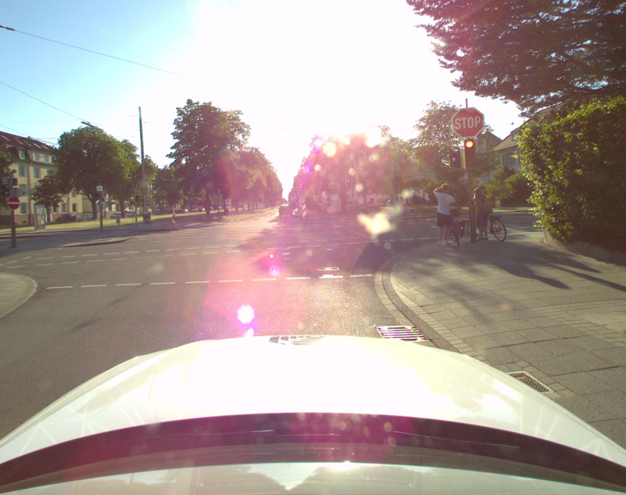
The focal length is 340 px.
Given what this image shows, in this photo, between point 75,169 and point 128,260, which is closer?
point 128,260

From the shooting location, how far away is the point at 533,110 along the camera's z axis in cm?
1010

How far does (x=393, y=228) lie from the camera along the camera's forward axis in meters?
16.7

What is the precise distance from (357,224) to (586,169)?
43.9 ft

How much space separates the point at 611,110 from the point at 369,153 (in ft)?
88.3

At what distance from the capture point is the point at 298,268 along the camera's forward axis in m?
8.26

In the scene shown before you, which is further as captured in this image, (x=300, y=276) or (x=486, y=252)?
(x=486, y=252)

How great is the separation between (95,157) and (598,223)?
64.2 metres

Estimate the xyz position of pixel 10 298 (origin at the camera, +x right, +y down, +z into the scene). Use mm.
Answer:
(-5391, 886, 5894)

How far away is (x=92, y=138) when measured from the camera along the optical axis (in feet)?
174

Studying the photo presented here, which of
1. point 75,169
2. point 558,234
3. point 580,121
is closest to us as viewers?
point 580,121

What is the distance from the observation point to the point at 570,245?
802cm

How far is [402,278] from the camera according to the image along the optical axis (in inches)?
271

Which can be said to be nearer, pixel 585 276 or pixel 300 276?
pixel 585 276

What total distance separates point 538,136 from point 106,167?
6590cm

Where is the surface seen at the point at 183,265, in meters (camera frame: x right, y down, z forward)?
(-3.48, 0.46, 9.05)

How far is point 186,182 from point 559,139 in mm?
35759

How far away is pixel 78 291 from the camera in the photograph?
6.39 m

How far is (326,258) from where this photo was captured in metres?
9.46

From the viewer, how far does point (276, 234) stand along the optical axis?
52.0 ft

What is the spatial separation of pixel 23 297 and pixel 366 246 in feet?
29.5

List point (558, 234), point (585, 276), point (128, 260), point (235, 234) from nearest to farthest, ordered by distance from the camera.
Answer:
point (585, 276) < point (558, 234) < point (128, 260) < point (235, 234)

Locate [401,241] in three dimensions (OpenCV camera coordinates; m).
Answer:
(3.08, -0.24, 12.37)
